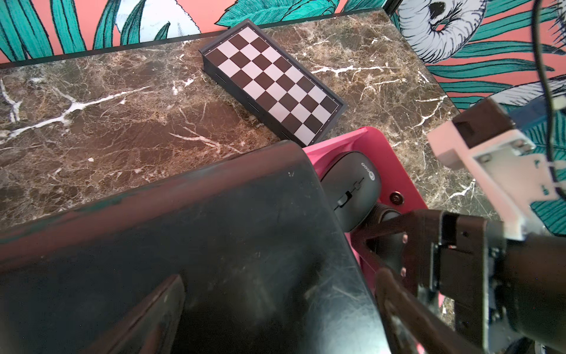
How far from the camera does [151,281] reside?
0.317ft

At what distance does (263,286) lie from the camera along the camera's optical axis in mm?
107

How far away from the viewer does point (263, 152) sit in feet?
0.45

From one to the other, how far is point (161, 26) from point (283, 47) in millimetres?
238

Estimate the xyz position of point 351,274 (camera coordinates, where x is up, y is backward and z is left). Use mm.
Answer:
(-58, -120, -45)

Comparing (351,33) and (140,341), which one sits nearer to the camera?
(140,341)

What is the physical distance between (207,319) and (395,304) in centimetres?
8.6

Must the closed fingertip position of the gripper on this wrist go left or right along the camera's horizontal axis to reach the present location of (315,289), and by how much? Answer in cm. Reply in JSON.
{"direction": "right", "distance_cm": 2.1}

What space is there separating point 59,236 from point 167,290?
6.3cm

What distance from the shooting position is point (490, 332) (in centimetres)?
10.3

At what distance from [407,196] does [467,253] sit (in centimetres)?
9.9

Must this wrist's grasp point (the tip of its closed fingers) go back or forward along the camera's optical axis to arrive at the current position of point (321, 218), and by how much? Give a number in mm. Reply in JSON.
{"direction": "forward", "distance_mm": 31}

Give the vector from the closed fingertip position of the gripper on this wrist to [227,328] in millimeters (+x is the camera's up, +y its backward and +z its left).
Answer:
(-22, -3, 25)

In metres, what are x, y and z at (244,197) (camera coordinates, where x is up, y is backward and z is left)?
(-0.015, -0.120, 0.020)

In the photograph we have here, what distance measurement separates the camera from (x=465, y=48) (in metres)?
0.51

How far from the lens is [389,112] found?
0.44m

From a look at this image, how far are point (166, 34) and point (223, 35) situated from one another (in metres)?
0.13

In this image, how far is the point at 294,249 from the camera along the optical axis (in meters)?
0.12

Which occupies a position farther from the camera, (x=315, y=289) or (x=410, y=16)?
(x=410, y=16)

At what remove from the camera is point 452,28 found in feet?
1.70

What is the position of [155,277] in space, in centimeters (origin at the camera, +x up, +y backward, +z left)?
(-4.9, -9.8, 6.0)

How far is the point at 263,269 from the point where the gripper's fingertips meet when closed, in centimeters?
1.6

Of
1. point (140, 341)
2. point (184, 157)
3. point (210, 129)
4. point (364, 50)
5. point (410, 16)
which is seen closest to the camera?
point (140, 341)

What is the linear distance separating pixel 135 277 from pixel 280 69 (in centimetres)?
35.0

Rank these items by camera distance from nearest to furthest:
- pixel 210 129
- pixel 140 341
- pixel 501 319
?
1. pixel 140 341
2. pixel 501 319
3. pixel 210 129

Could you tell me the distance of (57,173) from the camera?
25.9 centimetres

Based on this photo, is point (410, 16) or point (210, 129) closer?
point (210, 129)
